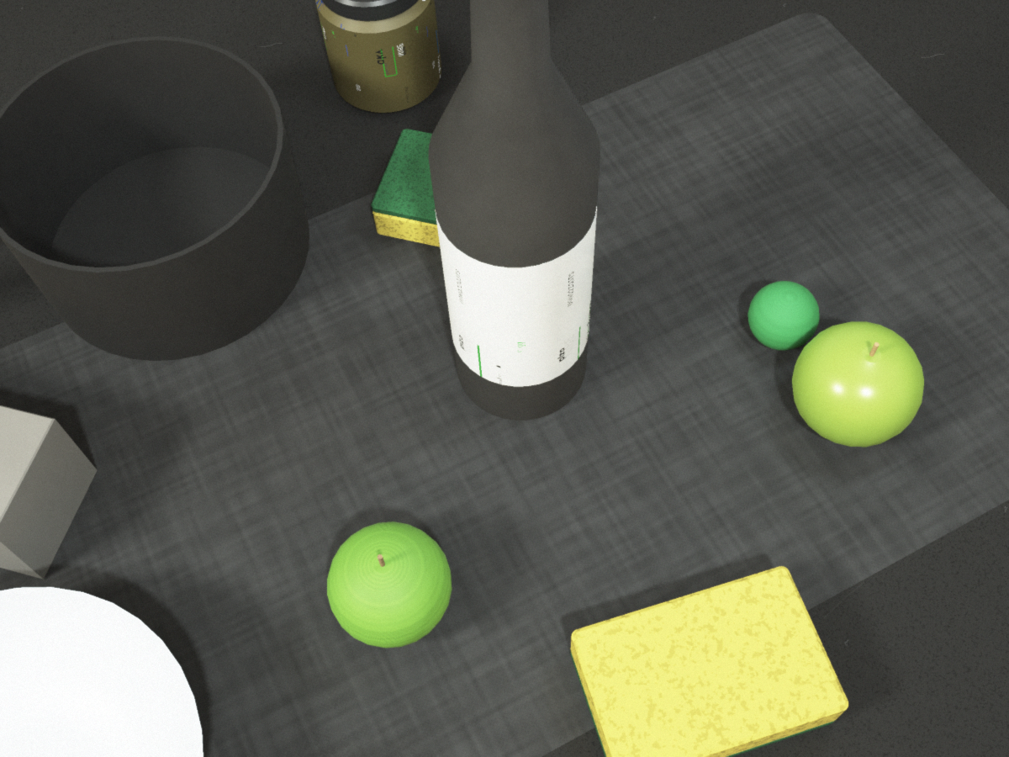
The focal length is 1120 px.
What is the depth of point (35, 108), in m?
0.66
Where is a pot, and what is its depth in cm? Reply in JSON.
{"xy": [153, 192], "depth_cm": 72.3}
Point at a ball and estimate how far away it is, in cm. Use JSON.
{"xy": [784, 315], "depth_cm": 62.4}
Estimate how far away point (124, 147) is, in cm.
72.5
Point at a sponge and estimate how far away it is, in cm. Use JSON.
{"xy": [708, 672], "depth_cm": 53.3}
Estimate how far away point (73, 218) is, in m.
0.71
